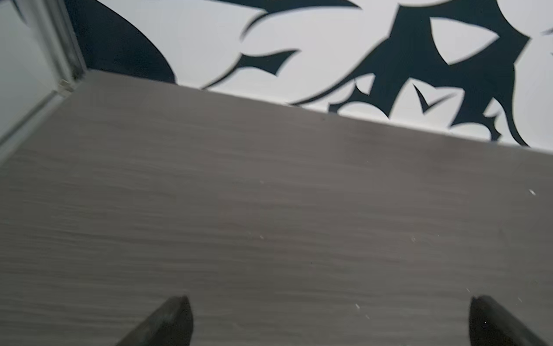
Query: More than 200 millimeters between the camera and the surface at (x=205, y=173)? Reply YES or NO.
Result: YES
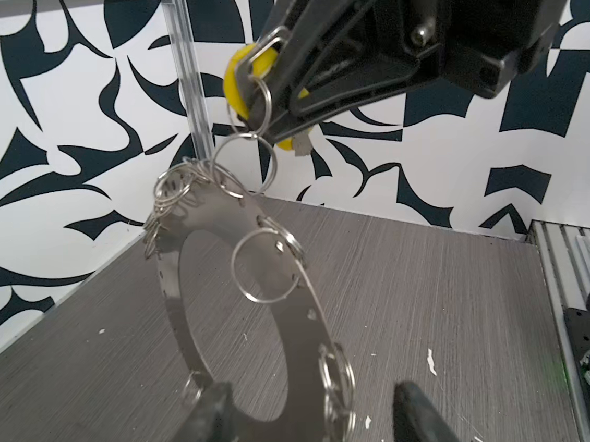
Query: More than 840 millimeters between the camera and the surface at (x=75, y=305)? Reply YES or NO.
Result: NO
